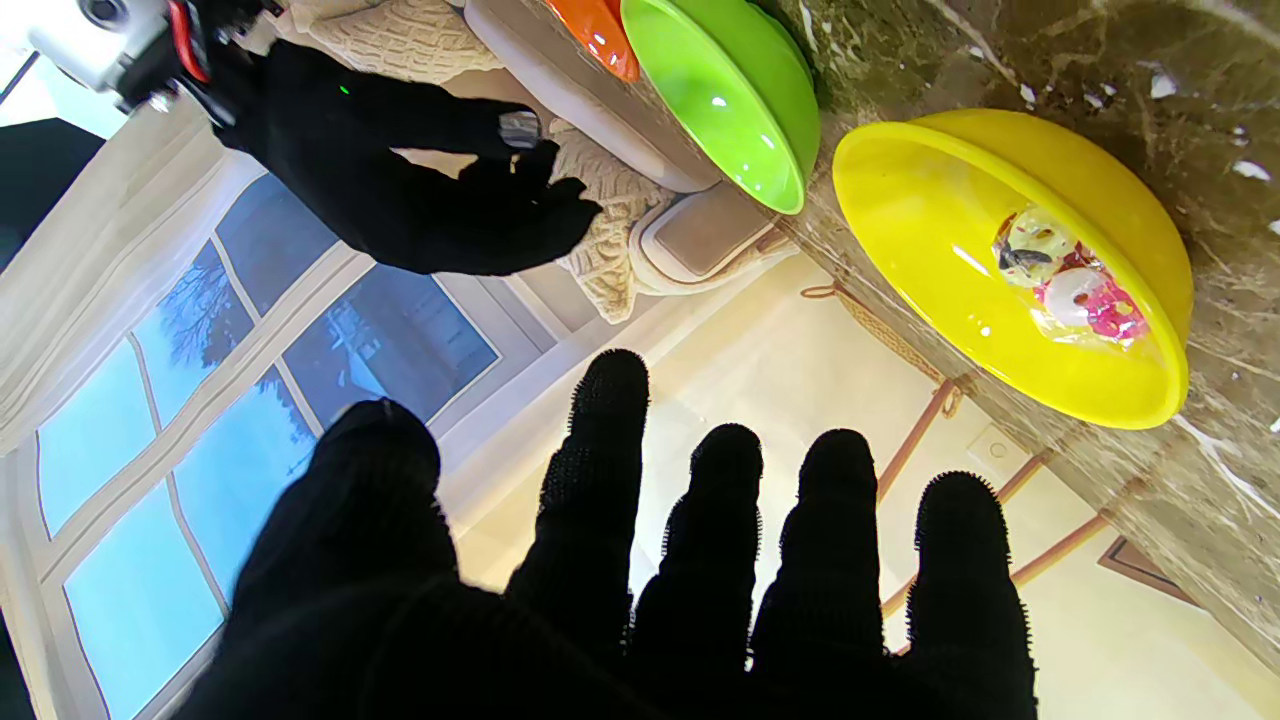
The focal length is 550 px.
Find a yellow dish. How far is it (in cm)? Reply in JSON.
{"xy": [930, 250], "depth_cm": 24.8}
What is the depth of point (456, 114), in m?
0.22
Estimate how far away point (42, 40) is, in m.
0.18
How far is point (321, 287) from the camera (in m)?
0.70
